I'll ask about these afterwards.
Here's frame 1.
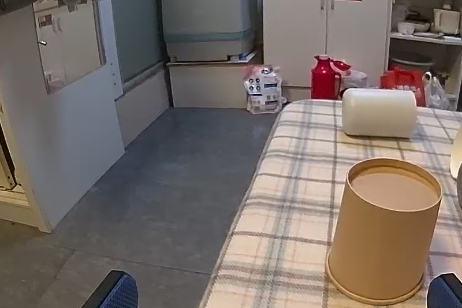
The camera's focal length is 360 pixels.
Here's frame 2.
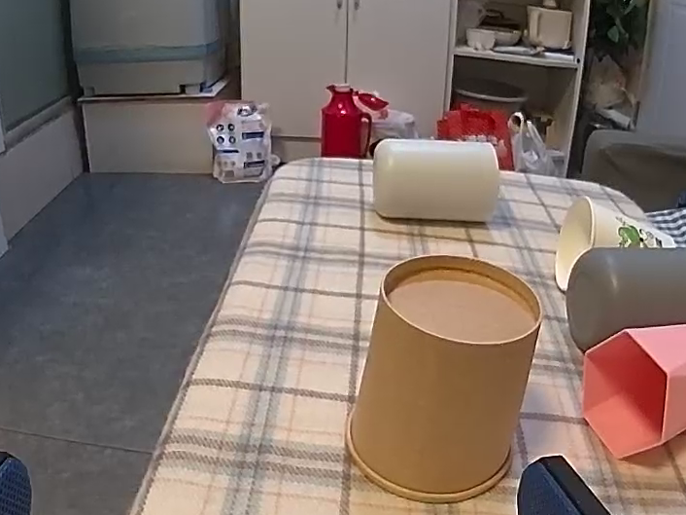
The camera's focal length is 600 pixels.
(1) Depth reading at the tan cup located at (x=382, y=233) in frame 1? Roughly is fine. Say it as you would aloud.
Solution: two hundred thirty millimetres
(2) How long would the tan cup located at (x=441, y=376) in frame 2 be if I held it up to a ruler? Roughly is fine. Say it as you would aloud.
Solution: one hundred eighteen millimetres
